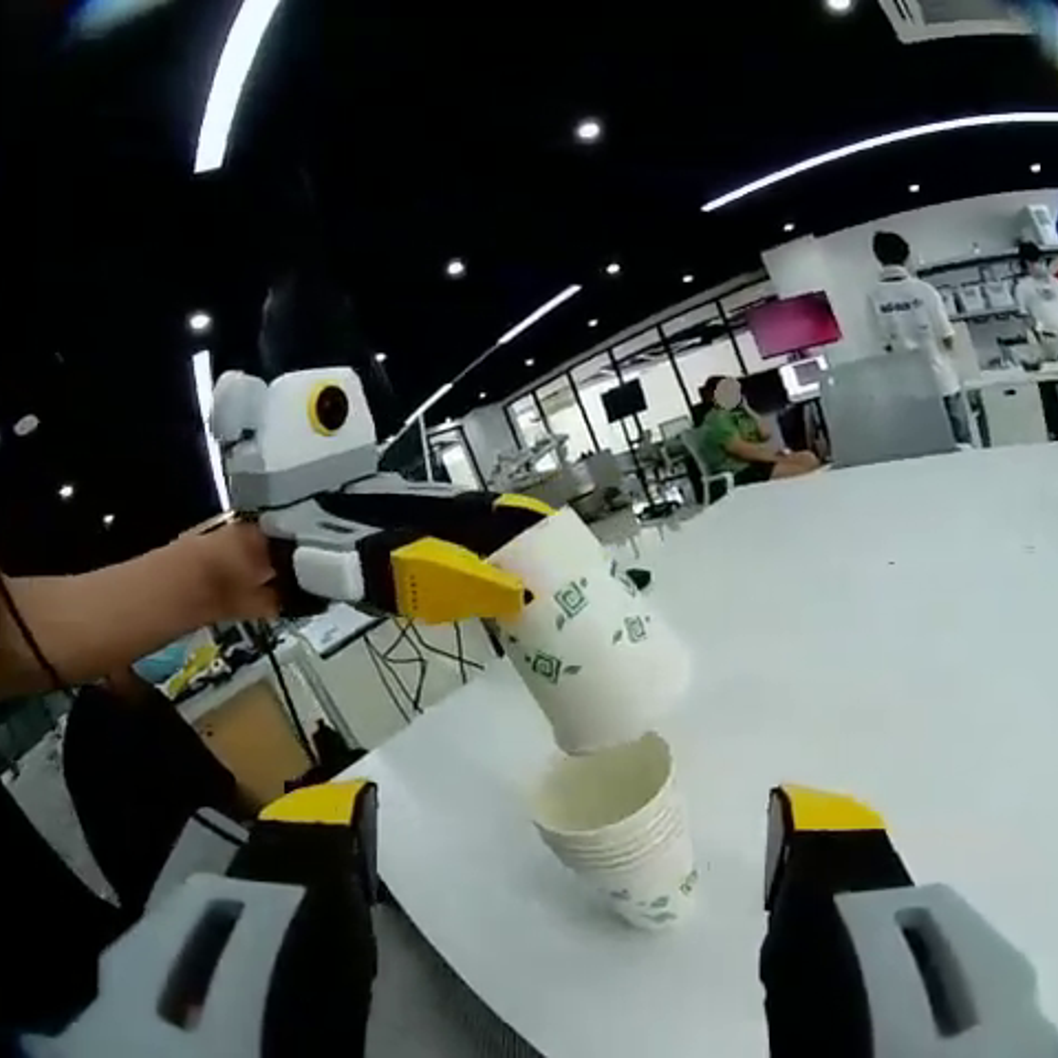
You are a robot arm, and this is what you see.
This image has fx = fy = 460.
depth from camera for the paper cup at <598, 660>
16.4 cm
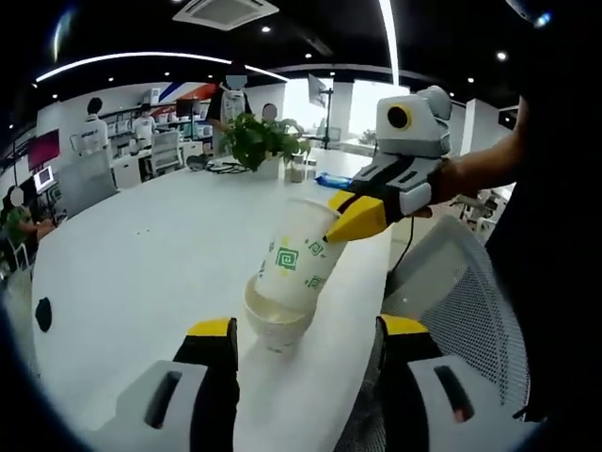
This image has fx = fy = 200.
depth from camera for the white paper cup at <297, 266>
14.9 cm
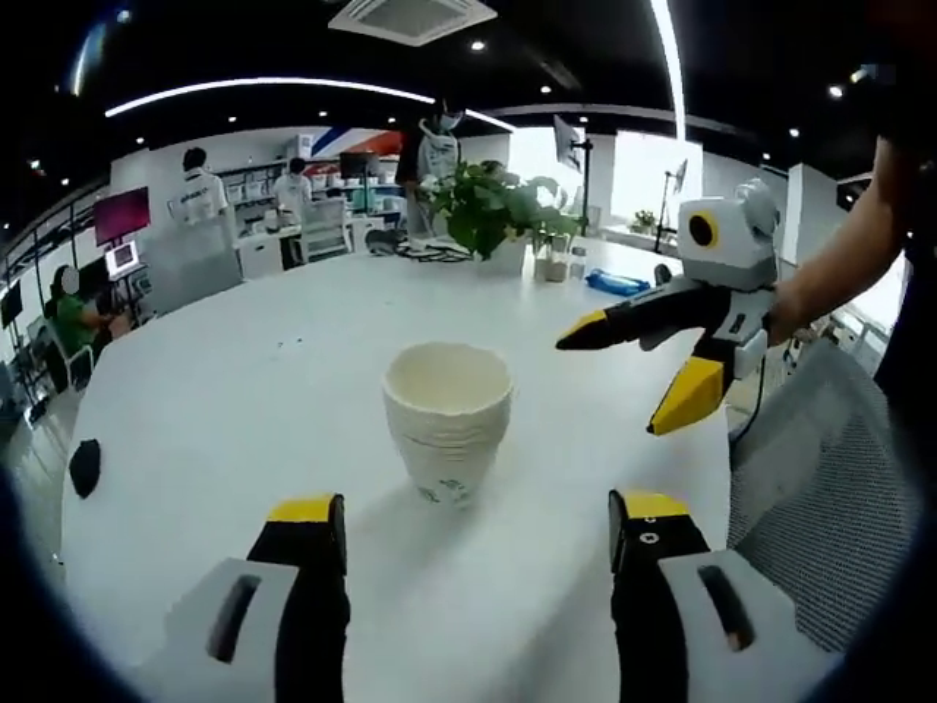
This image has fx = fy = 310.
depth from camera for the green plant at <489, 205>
67.1 cm
